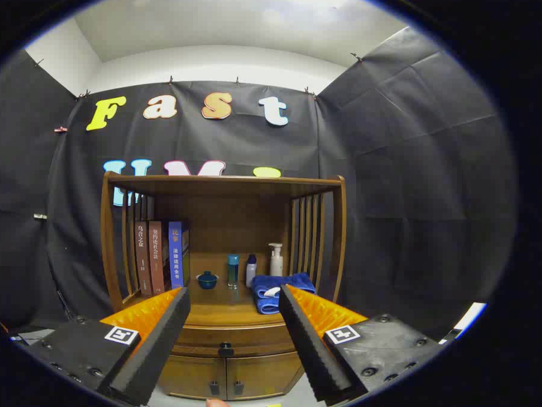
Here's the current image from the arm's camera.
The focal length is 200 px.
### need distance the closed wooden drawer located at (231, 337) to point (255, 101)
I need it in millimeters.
approx. 1454 millimeters

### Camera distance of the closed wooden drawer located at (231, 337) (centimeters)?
approx. 34.2 centimeters

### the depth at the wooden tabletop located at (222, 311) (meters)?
approx. 0.425 meters

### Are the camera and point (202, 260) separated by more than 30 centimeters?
yes

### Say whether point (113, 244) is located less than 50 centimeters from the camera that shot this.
yes

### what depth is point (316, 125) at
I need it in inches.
approx. 51.4 inches

